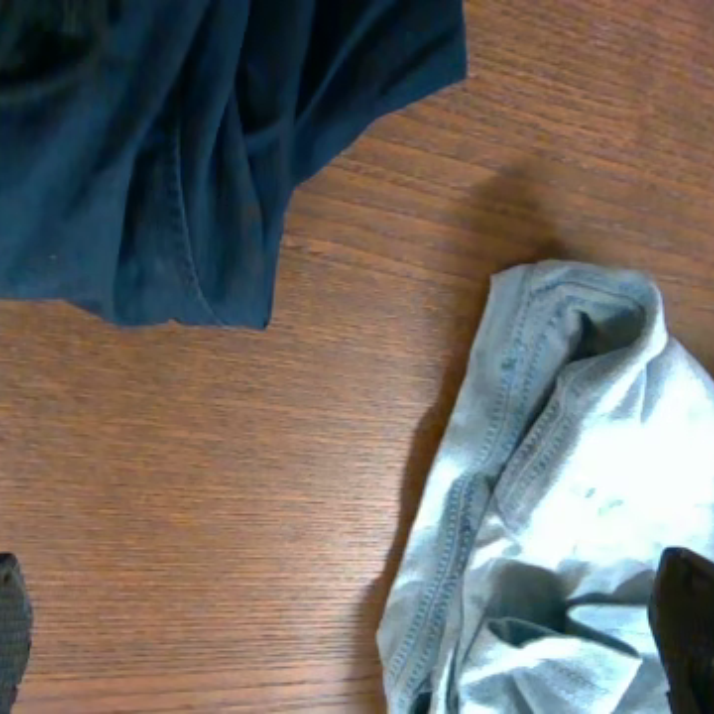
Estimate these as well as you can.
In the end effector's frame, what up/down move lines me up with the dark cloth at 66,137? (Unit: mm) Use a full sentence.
The up/down offset of the dark cloth at 66,137 from the tool axis, in gripper coordinates, is 56 mm up.
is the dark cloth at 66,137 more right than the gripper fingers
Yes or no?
No.
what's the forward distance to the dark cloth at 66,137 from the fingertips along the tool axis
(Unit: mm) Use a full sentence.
Only counting the approach direction, the dark cloth at 66,137 is forward of the fingertip plane by 57 mm.
